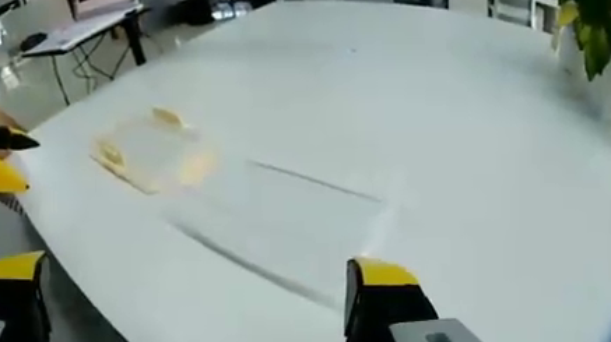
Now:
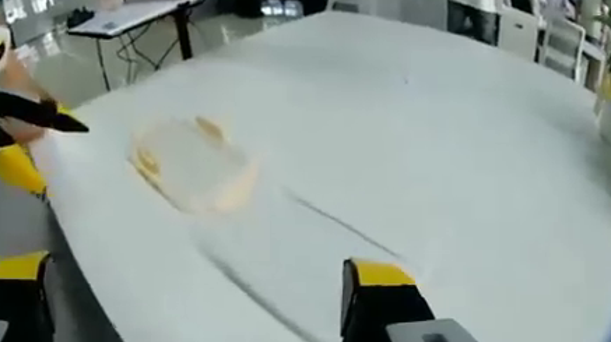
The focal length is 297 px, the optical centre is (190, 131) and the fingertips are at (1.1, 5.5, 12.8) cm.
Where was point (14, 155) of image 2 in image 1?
out of view
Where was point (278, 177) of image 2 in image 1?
[239, 151]
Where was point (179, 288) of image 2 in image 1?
[155, 261]
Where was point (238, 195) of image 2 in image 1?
[201, 170]
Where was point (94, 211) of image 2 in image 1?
[67, 209]
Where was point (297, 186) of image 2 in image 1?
[257, 154]
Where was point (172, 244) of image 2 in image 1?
[143, 224]
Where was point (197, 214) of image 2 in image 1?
[163, 192]
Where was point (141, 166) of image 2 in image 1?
[105, 160]
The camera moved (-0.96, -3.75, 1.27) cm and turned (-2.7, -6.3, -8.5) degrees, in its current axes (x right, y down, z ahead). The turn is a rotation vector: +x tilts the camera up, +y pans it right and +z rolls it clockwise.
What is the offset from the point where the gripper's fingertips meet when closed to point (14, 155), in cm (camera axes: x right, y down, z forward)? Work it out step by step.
Match in image 1: out of view, so can't triangulate
Estimated depth ≈ 21.1 cm
Right of the camera ≈ -14.4 cm
Down from the camera ≈ 2.0 cm
Offset = (right, down, depth) - fingertips = (-14.4, 2.0, 21.1) - (1.1, 5.5, 12.8) = (-15.5, -3.5, 8.3) cm
If I closed now, would that point be between the fingertips? no
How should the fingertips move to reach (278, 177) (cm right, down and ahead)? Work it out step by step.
Match in image 1: (239, 151)
Lens distortion: too large to triangulate
Estimated depth ≈ 32.6 cm
Right of the camera ≈ 10.1 cm
Down from the camera ≈ 5.4 cm
Offset = (right, down, depth) - fingertips = (10.1, 5.4, 32.6) - (1.1, 5.5, 12.8) = (9.0, -0.1, 19.8) cm
If I closed now, would that point be between the fingertips? no
